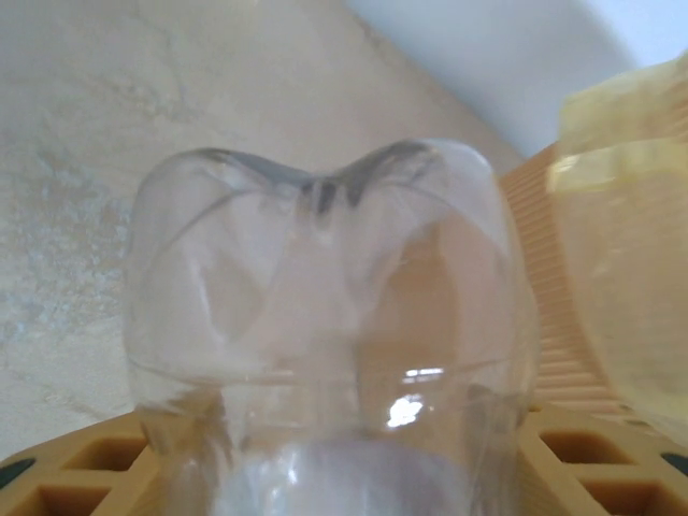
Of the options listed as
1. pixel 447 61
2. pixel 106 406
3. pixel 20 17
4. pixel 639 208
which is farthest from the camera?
pixel 447 61

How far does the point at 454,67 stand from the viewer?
51.9 cm

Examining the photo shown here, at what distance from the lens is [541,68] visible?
487mm

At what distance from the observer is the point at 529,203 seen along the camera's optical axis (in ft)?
0.698

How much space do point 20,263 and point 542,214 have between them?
11.31 inches

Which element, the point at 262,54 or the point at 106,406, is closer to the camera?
the point at 106,406

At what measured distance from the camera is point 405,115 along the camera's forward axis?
468 mm

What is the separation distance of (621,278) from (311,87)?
13.12 inches

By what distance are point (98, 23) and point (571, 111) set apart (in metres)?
0.327

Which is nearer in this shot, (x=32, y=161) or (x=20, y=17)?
(x=32, y=161)

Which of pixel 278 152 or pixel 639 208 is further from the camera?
pixel 278 152

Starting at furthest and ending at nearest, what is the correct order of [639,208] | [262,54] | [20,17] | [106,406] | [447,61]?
[447,61] → [262,54] → [20,17] → [106,406] → [639,208]

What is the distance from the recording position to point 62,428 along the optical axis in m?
0.227

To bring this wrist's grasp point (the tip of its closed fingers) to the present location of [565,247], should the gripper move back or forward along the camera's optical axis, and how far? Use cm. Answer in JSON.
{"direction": "forward", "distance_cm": 7.5}

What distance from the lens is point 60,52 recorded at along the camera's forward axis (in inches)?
11.32

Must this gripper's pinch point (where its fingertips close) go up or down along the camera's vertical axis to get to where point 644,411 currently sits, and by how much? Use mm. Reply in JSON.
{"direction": "down", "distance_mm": 21}

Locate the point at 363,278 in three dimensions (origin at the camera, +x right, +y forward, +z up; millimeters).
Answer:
(10, 170, -10)

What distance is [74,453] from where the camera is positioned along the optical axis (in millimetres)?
67

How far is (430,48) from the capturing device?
1.673ft

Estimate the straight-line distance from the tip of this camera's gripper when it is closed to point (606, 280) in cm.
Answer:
11.6

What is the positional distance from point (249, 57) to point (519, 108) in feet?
1.158

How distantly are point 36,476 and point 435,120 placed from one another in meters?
0.501

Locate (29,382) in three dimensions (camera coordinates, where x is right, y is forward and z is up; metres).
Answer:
(-0.169, 0.225, -0.069)

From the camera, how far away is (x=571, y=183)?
6.57 inches

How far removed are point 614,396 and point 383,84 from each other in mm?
394

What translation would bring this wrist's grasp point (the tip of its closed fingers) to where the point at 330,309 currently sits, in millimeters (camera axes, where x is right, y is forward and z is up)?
(-4, 67, 14)

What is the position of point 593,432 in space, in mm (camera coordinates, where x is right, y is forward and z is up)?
(42, 68, -29)
